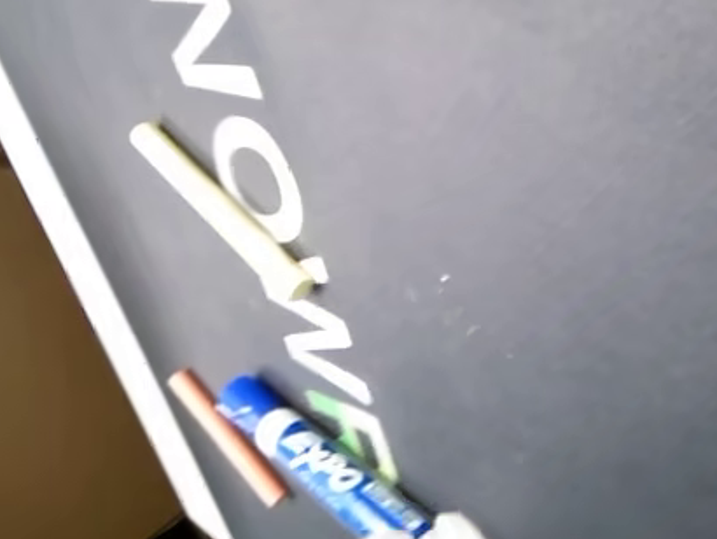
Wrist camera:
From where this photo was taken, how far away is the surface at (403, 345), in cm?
That's 16.0 cm.
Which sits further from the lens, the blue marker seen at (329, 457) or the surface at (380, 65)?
That's the blue marker seen at (329, 457).
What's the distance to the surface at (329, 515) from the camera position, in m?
The surface at (329, 515) sits about 0.258 m away.
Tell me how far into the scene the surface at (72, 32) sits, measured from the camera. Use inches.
I'd estimate 8.9 in.
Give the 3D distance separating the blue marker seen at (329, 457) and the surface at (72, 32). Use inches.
That's roughly 7.0 in.
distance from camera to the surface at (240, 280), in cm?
About 21.8 cm from the camera.
